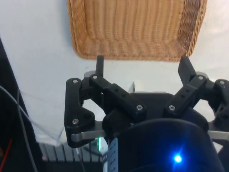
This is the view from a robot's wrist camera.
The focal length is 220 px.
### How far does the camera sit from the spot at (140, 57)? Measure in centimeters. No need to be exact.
about 57 centimeters

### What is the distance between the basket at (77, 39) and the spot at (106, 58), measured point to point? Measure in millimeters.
about 88 millimeters

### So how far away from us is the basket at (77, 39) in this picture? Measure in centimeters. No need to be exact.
about 52 centimeters

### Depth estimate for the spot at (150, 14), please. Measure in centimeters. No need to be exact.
about 53 centimeters

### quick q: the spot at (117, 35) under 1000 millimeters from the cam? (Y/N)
Y

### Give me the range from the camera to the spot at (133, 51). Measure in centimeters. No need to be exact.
about 58 centimeters

